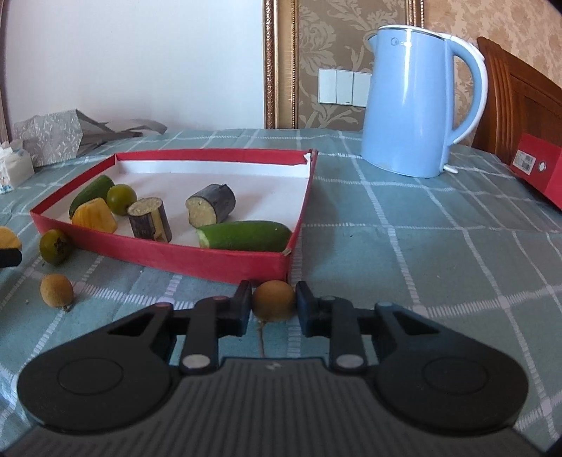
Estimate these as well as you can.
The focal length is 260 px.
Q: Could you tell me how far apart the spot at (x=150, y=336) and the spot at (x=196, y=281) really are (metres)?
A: Approximately 0.124 m
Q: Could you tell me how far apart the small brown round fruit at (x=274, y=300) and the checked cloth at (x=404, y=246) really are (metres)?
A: Approximately 0.151 m
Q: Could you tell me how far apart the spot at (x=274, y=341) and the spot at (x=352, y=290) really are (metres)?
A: Approximately 0.068 m
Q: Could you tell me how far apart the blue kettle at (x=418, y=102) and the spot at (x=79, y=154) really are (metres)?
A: Approximately 0.669 m
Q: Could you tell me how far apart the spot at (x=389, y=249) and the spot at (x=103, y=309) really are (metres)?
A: Approximately 0.239 m
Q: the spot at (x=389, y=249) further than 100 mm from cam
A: Yes
